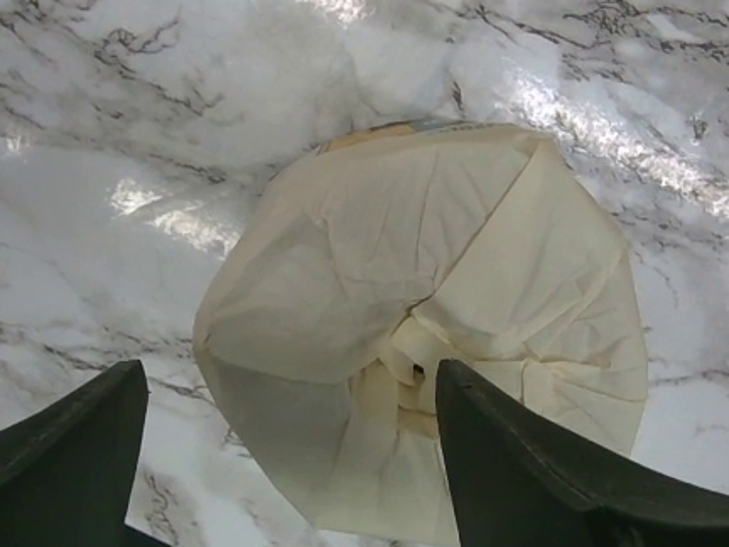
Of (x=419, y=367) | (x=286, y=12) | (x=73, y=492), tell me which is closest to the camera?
(x=73, y=492)

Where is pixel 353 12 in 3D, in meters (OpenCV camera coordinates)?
(-0.004, -0.096, 0.247)

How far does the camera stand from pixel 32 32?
0.25 meters

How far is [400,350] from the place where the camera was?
0.18 metres

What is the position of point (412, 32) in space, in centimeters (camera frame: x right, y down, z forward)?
(1.7, -8.9, 24.9)

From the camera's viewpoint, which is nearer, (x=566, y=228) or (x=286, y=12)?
(x=566, y=228)

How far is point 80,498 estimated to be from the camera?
0.335 feet

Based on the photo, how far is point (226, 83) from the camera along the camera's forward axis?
0.25 m

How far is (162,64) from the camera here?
252 mm

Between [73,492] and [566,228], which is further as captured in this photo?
[566,228]

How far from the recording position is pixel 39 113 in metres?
0.26

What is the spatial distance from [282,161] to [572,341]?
0.14 metres

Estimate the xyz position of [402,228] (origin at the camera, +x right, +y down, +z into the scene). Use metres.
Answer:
(0.008, -0.010, 0.154)

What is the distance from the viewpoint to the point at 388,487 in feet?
0.56

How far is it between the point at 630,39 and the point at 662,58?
1.4 cm

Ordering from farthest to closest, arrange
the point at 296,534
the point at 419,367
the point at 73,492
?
the point at 296,534
the point at 419,367
the point at 73,492

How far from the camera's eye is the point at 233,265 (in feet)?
0.53

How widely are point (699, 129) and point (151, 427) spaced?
25.7cm

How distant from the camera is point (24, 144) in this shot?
259 millimetres

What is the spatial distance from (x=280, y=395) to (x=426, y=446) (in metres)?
0.04

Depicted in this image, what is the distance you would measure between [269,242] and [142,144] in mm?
130

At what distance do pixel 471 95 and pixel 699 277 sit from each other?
0.385ft

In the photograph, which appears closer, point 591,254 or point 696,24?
point 591,254
